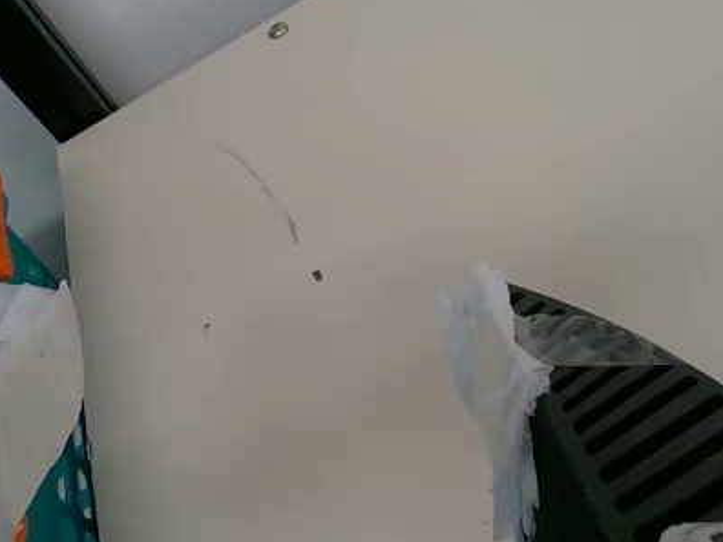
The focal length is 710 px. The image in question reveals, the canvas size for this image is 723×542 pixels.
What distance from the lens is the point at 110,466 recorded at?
0.304 metres

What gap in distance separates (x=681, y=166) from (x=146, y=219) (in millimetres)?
269

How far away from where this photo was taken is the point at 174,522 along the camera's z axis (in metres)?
0.278

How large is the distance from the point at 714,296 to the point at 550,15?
189mm

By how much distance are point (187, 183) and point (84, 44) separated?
0.553 ft

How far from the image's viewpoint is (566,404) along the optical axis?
94mm

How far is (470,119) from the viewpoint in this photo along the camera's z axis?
35.6cm

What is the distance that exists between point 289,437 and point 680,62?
0.242 metres

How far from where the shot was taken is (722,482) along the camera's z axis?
3.12 inches

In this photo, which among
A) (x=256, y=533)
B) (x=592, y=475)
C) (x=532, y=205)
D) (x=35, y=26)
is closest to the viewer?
(x=592, y=475)

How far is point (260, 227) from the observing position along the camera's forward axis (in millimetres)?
361

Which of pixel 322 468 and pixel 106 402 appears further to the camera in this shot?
pixel 106 402

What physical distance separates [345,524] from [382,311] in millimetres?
91

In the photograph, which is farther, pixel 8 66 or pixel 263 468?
pixel 8 66

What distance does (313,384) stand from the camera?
0.296m

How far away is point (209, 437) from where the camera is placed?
29.6 centimetres

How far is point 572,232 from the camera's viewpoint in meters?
0.299

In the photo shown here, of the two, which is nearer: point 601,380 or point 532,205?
point 601,380

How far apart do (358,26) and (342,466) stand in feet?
0.903

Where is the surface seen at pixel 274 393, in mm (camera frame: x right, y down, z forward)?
(-37, 52, 299)

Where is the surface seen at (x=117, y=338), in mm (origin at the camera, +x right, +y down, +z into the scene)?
(-122, 34, 348)

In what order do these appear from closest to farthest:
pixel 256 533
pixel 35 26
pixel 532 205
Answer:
pixel 256 533 → pixel 532 205 → pixel 35 26

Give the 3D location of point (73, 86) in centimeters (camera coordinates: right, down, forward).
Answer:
(-19.1, -12.3, 46.6)
